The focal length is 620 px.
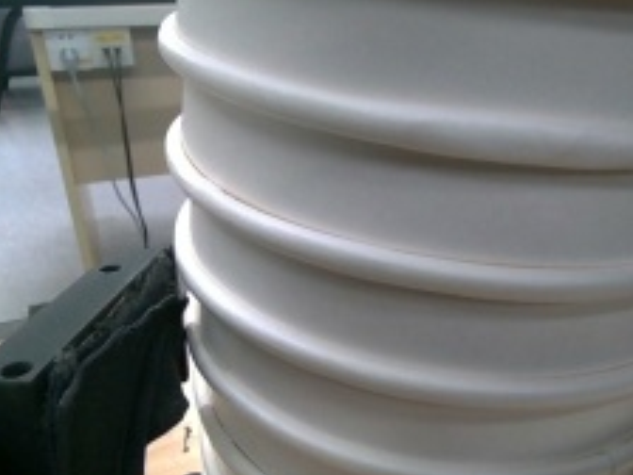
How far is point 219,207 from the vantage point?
0.06 meters

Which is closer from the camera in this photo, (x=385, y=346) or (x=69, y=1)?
(x=385, y=346)

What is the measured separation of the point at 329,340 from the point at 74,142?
1.52 m

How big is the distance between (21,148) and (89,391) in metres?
2.97

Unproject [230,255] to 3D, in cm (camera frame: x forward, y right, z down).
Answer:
(6.6, -0.9, 0.2)

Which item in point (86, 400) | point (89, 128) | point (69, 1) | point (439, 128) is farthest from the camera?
point (89, 128)

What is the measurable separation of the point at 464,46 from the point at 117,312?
0.06m

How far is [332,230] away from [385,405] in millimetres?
19

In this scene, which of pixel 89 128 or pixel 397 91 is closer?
pixel 397 91

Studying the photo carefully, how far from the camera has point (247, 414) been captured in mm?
72

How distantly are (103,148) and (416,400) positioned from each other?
1.51 metres

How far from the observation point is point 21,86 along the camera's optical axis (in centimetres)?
360.8

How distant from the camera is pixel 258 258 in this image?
0.06 metres

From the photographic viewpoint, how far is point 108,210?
1.71 metres

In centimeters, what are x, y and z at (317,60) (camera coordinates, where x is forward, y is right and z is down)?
(5.2, 0.0, -1.5)

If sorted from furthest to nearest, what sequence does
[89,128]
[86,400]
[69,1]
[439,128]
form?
[89,128] > [69,1] > [86,400] > [439,128]

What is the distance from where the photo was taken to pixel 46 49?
1359mm

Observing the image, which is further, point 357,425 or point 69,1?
point 69,1

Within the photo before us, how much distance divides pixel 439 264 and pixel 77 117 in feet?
4.93

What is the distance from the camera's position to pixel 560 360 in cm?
5.7

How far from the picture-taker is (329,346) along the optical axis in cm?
6.1

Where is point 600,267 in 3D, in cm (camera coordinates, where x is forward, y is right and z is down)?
(5.3, 2.6, 0.3)

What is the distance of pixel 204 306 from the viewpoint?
72 mm
